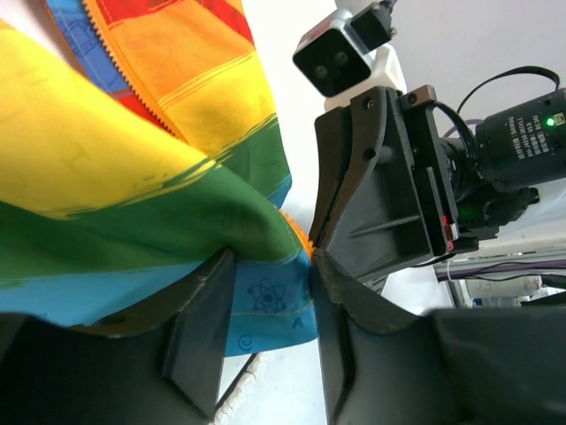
In three-dimensional space, how far apart are pixel [255, 393] and pixel [56, 259]? Straight line: 179 mm.
i need the depth for pixel [255, 393] The depth is 266 mm.
Straight-line distance, pixel [238, 203] to pixel [162, 387]? approx 76 mm
Which lies at a shorter distance from the camera: pixel [335, 46] or pixel [56, 259]? Going with pixel [56, 259].
How far away does pixel [238, 203] sit from the point where this was shot? About 131 mm.
